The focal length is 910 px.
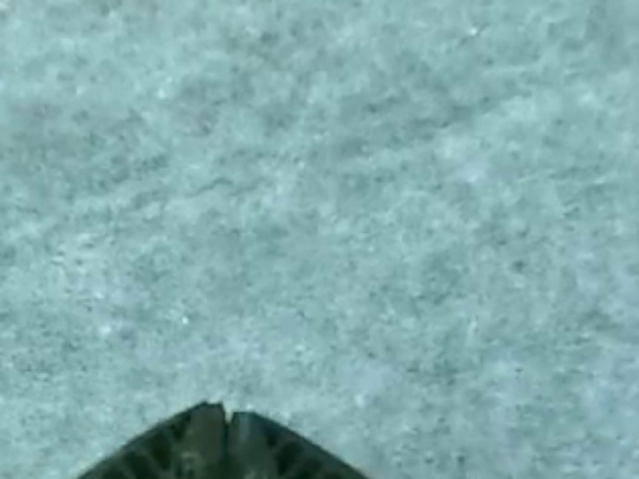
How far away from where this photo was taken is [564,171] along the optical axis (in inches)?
6.47

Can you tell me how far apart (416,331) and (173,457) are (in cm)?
6.7

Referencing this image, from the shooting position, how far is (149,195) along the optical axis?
167mm

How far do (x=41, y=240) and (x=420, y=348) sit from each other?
74 millimetres

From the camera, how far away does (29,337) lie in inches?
6.79

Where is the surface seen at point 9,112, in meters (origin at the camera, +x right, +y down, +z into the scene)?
(-0.056, -0.023, 0.164)

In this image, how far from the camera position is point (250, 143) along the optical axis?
165 millimetres

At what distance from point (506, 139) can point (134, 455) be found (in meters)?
0.087

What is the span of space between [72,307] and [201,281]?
2.5 cm

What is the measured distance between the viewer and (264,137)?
0.164m

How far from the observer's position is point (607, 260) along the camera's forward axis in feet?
0.549

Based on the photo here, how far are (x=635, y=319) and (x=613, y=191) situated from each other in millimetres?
24

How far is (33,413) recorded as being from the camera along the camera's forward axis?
17.5cm

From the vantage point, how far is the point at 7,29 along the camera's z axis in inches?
6.36

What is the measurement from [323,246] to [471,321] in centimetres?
3.1

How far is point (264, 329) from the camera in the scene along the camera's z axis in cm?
17.1

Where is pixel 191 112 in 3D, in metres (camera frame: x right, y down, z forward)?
(-0.023, -0.023, 0.164)

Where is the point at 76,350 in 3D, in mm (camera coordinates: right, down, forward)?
(-46, 21, 173)
